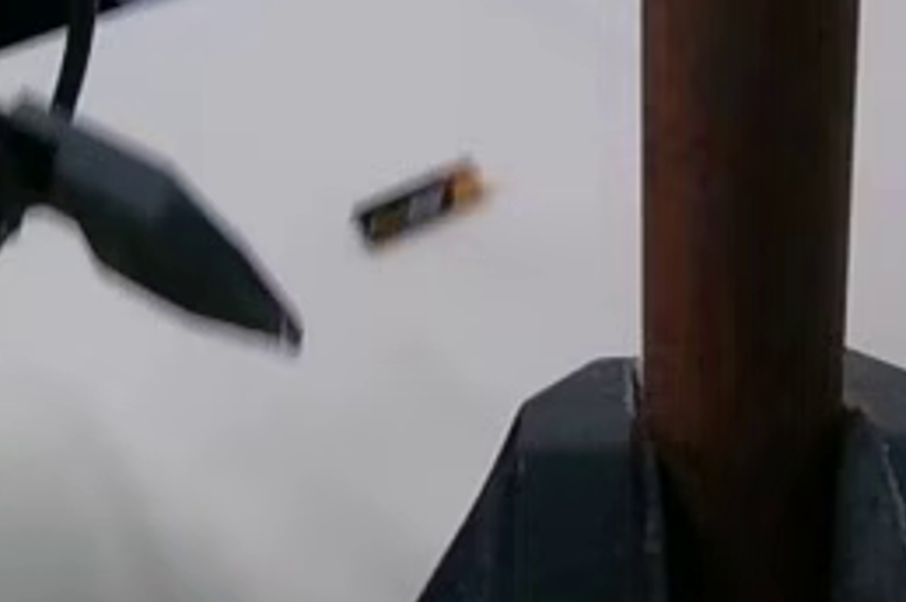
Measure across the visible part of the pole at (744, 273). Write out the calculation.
Actual span ≈ 1.1 cm
Endpoints: (645, 273), (844, 273)
Span in pixels = 844 - 645 = 199 px
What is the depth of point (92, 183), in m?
0.255
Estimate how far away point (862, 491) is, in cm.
7.8
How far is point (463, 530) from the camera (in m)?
0.076
